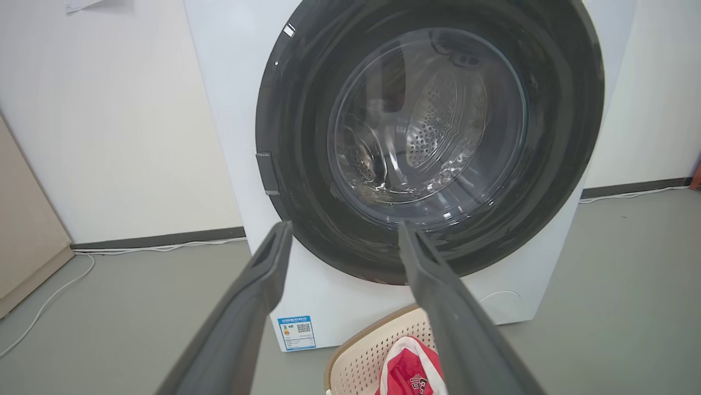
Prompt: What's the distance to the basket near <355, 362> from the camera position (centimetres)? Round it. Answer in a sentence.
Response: Measured from the camera, the basket near <355, 362> is 52 centimeters away.

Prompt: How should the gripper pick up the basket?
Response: Grip the rim gently and keep it level.

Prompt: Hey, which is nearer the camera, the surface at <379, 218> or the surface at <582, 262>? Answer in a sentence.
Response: Looking at the surface at <379, 218> and the surface at <582, 262>, what sits nearer the lens is the surface at <379, 218>.

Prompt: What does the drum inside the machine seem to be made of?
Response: The drum seems to be made of shiny metal with small holes in it.

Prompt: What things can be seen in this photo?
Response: A front-loading washing machine, a basket with a red and white item in it, white cables on the floor, and the gripper's two fingers.

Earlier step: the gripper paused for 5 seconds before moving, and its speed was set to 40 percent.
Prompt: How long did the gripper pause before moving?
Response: It paused for 5 seconds.

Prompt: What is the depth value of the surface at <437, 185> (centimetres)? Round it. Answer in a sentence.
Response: Judging by eye, the surface at <437, 185> is 49 centimeters from the camera.

